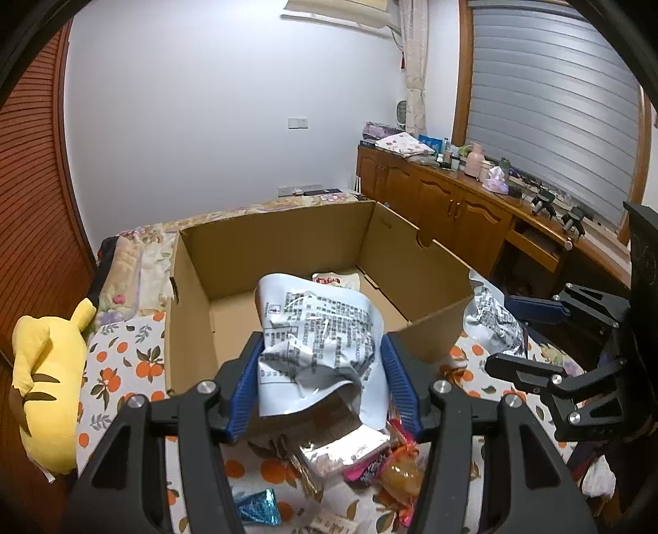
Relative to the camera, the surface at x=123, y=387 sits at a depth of 0.22 m.
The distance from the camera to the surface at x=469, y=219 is 1.31 m.
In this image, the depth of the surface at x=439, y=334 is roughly 0.23 m.
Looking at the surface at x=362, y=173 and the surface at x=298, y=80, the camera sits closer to the surface at x=298, y=80.
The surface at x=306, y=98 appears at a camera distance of 1.70 m.
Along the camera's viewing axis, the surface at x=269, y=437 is 0.21 m out.
